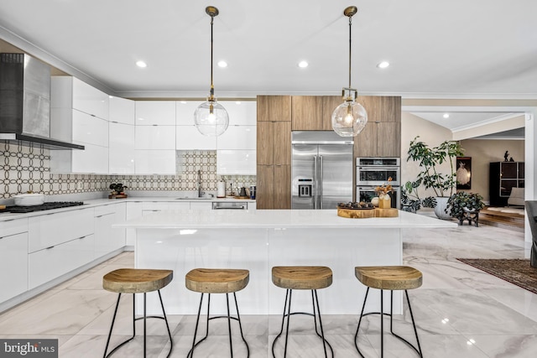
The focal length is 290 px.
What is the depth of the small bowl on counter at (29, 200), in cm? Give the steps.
Edges: (14, 200), (44, 199)
Real size ≈ 33.8 cm
Size in the image = √((44 − 14)² + (200 − 199)²) = 30 px
Depth = focal length × real size / size in the image = 290 × 33.8 / 30 = 326.7 cm
